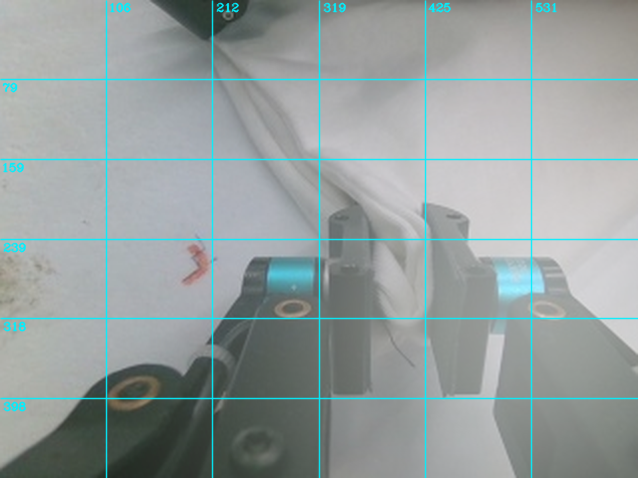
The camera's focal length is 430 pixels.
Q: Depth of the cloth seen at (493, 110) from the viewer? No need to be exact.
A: That's 13 cm.
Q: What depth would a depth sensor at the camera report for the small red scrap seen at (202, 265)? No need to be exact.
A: Around 11 cm.
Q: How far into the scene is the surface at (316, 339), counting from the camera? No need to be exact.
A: 6 cm or so.
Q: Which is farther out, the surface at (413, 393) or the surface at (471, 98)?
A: The surface at (471, 98) is deeper.
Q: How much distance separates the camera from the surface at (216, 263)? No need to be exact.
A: 11 cm, roughly.
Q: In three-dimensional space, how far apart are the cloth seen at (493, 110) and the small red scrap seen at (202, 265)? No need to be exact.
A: I'd say 10 cm.
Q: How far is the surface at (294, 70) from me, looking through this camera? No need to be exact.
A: I'd say 14 cm.
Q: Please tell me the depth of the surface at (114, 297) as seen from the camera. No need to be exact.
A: Depth: 11 cm.
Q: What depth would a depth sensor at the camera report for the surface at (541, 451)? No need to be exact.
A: I'd say 6 cm.
